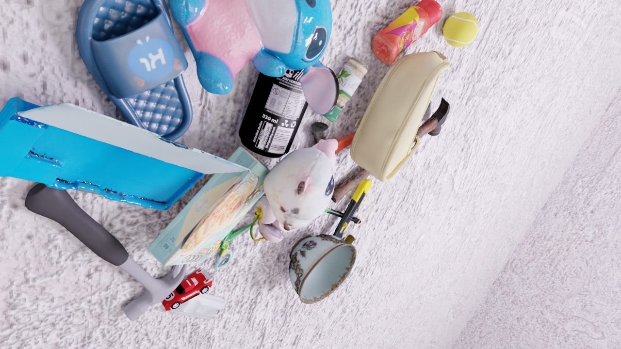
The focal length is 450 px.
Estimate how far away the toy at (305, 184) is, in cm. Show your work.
Edges: (302, 148), (301, 227)
Physical size: about 12.5 cm
Size in pixels = sqrt((302 - 301)^2 + (227 - 148)^2) = 79 px
Distance from the camera = focal length * physical size / size in pixels = 450 * 12.5 / 79 = 71.2 cm
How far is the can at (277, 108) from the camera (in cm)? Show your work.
Edges: (290, 69), (259, 154)
Physical size: about 13.0 cm
Size in pixels = sqrt((290 - 259)^2 + (154 - 69)^2) = 90 px
Distance from the camera = focal length * physical size / size in pixels = 450 * 13.0 / 90 = 65.0 cm
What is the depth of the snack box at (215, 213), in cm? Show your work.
Edges: (259, 161), (165, 265)
Physical size: about 21.4 cm
Size in pixels = sqrt((259 - 165)^2 + (265 - 161)^2) = 140 px
Distance from the camera = focal length * physical size / size in pixels = 450 * 21.4 / 140 = 68.8 cm
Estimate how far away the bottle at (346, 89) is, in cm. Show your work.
Edges: (360, 61), (324, 117)
Physical size: about 11.2 cm
Size in pixels = sqrt((360 - 324)^2 + (117 - 61)^2) = 67 px
Distance from the camera = focal length * physical size / size in pixels = 450 * 11.2 / 67 = 75.2 cm
